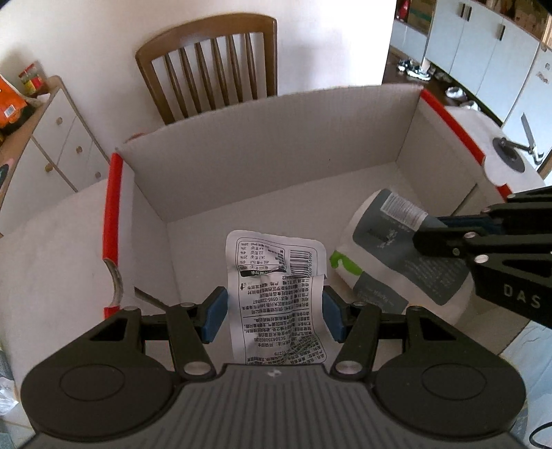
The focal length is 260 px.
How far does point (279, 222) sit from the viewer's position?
9.51 inches

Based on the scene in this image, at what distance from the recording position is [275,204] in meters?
0.249

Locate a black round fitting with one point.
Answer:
(511, 159)

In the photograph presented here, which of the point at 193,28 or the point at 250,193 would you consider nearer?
the point at 250,193

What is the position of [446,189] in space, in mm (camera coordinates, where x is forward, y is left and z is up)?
(213, -171, 43)

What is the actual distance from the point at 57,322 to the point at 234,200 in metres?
0.243

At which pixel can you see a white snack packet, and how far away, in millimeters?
(276, 276), 150 millimeters

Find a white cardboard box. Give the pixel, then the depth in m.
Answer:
[276,155], 0.214 m

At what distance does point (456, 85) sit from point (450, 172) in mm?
2341

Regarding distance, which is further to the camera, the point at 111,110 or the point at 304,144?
the point at 111,110

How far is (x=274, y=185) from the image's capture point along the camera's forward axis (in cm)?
24.6

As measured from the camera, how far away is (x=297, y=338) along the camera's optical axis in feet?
0.477

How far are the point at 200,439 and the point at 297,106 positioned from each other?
0.654 ft

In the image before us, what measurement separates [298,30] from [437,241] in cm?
80.2

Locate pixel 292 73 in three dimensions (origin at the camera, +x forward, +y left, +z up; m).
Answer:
(0.771, -0.064, 0.546)

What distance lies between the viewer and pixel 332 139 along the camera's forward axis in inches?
8.50

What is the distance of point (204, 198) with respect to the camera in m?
0.231

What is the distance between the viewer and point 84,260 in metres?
0.236

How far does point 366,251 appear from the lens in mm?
189

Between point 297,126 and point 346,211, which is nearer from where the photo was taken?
point 297,126
